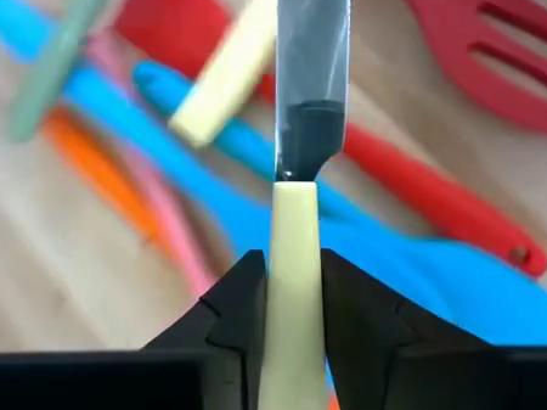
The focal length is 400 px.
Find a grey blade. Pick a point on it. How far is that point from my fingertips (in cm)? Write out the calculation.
Where the fingertips would meet: at (300, 273), depth ≈ 10.9 cm
Grey blade: at (308, 48), depth ≈ 9.7 cm
Ahead = object depth - fingertip depth = 9.7 - 10.9 = -1.2 cm
Right of the fingertips ≈ 0.1 cm
Down from the fingertips ≈ -5.7 cm
Distance = sqrt(ahead^2 + right^2 + down^2) = sqrt((-1.2)^2 + 0.1^2 + (-5.7)^2) = 5.8 cm
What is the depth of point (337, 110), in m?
0.098
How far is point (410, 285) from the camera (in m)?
0.145
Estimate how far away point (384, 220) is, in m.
0.157
